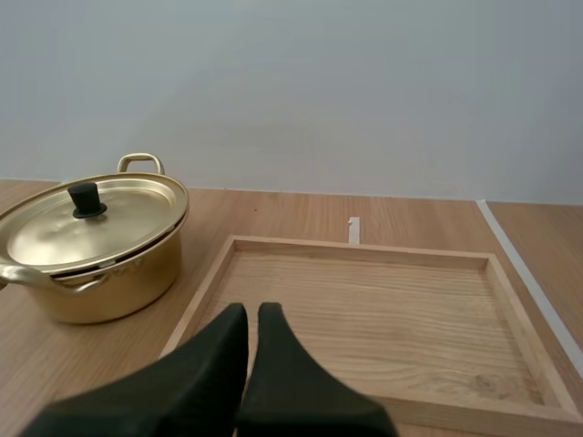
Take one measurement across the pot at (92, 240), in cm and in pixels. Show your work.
True size ~ 12.5 cm
Edge pixels: (69, 183), (126, 315)
Apparent size = sqrt((126 - 69)**2 + (315 - 183)**2) = 144 px
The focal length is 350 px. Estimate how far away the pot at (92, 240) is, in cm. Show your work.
Distance from the camera = focal length * true size / apparent size = 350 * 12.5 / 144 = 30.4 cm
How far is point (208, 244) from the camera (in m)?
0.400
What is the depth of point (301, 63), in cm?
41.3
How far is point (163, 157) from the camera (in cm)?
50.9
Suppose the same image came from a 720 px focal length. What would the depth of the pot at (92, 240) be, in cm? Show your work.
Distance from the camera = focal length * true size / apparent size = 720 * 12.5 / 144 = 62.5 cm
